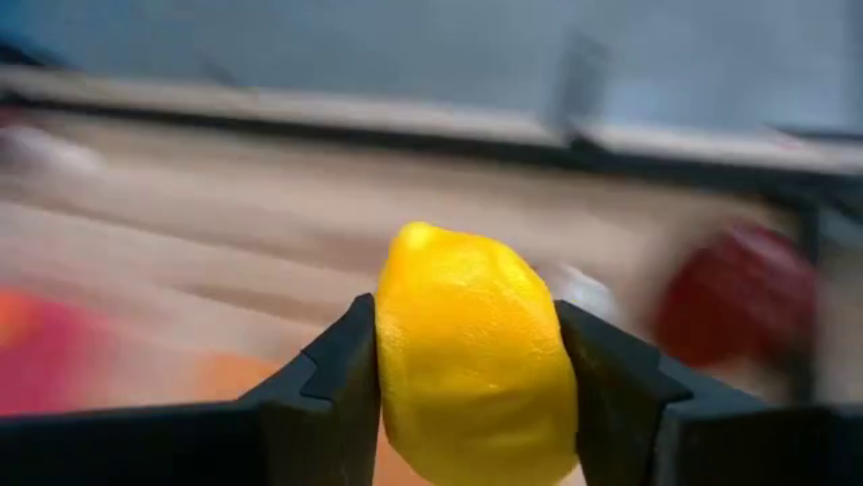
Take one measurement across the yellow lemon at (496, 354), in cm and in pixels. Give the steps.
Physical span: about 3.6 cm
Endpoints: (379, 354), (567, 354)
Span in pixels = 567 - 379 = 188 px
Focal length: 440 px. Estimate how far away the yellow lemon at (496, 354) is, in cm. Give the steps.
Depth = focal length * physical span / span in pixels = 440 * 3.6 / 188 = 8.4 cm
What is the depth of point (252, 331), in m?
0.33
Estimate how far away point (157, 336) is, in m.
0.35
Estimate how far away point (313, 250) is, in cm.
33.9
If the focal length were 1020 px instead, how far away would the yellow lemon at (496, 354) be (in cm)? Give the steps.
Depth = focal length * physical span / span in pixels = 1020 * 3.6 / 188 = 19.5 cm
